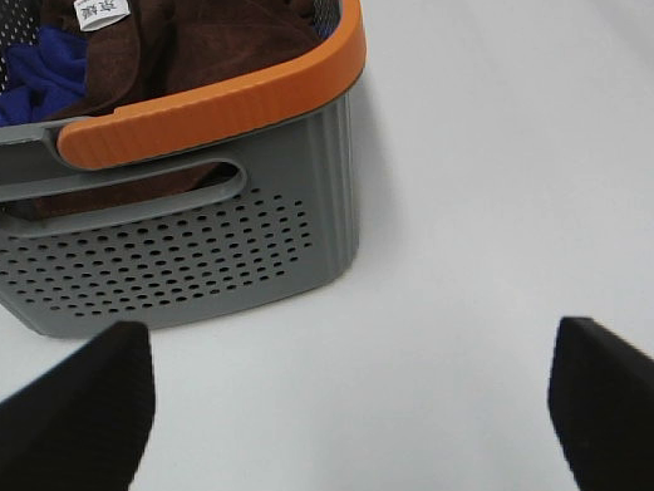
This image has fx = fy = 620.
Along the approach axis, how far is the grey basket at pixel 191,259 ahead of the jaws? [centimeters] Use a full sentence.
The forward offset of the grey basket at pixel 191,259 from the gripper's fingertips along the tool axis is 21.5 cm.
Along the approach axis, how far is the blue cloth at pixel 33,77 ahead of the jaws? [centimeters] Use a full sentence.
The forward offset of the blue cloth at pixel 33,77 from the gripper's fingertips along the tool axis is 36.0 cm.
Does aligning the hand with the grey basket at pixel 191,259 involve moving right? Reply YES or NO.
NO
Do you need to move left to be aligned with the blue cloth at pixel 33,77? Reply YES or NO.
YES
